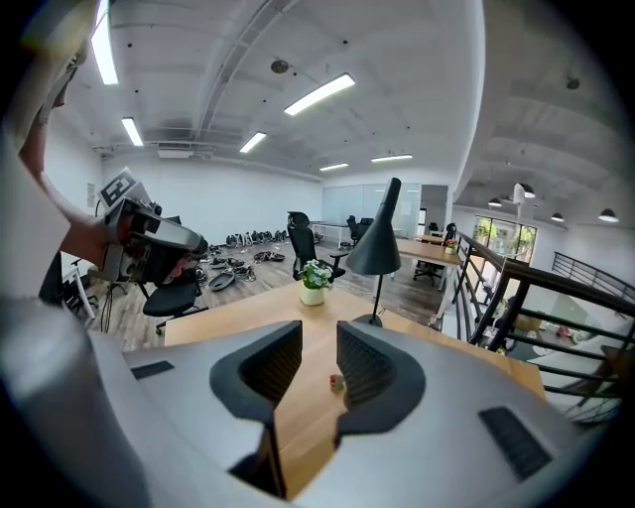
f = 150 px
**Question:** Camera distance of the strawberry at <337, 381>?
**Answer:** 29 cm

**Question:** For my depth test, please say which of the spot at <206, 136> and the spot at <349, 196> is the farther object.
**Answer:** the spot at <349, 196>

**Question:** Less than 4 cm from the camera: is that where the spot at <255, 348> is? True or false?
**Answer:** false

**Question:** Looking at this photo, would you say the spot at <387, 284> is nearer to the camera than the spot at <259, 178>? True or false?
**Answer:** true

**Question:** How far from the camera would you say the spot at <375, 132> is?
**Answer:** 354 cm

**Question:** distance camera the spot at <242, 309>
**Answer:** 58 cm

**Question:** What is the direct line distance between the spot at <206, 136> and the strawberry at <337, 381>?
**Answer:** 551 cm

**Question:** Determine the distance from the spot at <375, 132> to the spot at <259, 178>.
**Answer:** 419 cm

